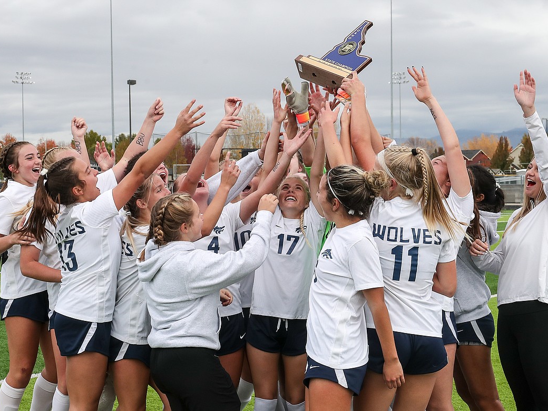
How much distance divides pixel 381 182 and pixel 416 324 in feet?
2.53

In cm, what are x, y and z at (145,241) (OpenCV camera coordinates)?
(-82, 23, 350)

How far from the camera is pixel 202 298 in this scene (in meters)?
3.05

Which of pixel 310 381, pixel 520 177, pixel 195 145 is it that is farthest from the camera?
pixel 195 145

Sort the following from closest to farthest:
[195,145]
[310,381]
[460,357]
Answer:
[310,381]
[460,357]
[195,145]

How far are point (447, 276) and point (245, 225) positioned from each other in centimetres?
168

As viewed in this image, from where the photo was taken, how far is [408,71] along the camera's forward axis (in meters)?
3.39

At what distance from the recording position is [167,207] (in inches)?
119

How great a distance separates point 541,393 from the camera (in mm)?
3403

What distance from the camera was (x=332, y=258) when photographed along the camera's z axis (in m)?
2.85

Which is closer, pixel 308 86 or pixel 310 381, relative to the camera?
pixel 310 381

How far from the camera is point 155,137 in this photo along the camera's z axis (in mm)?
38897

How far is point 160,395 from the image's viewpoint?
13.4 feet

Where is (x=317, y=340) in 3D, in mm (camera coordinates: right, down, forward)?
(227, 693, 2836)

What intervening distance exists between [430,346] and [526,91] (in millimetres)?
1715

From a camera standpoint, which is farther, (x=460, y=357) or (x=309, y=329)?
(x=460, y=357)

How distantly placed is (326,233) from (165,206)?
1.29 meters

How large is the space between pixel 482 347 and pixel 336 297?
149cm

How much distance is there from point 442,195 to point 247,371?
229 cm

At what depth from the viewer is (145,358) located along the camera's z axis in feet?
10.9

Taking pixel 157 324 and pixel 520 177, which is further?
pixel 520 177

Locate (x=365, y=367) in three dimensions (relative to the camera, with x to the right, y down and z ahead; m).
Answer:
(0.47, 0.83, 2.83)

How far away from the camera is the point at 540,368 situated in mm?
3391
